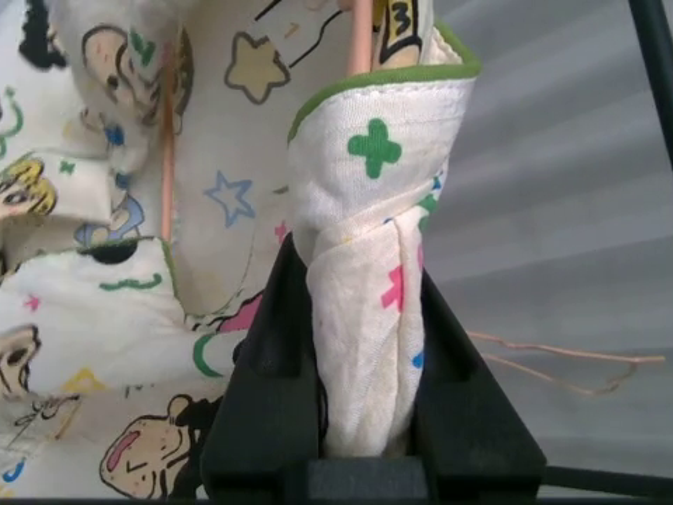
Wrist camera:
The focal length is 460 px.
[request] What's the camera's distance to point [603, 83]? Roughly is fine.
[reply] around 101 cm
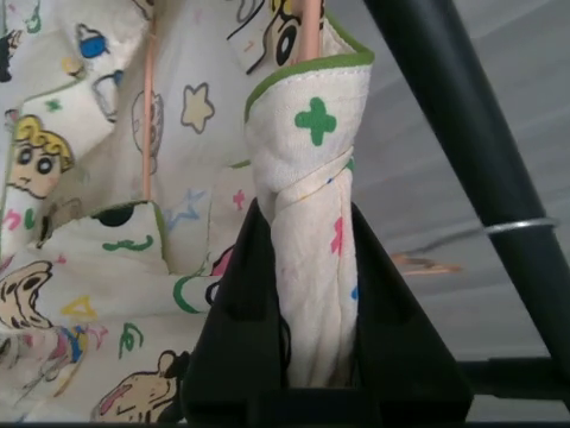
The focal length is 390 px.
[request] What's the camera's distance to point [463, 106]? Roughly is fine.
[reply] around 17 cm
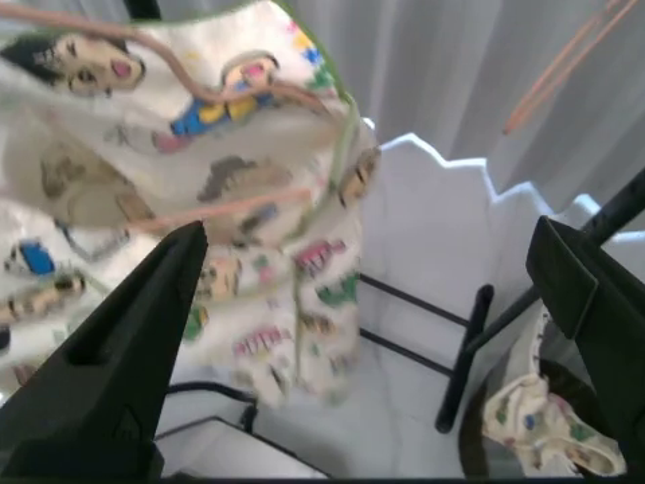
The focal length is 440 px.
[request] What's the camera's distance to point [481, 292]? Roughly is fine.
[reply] around 120 cm
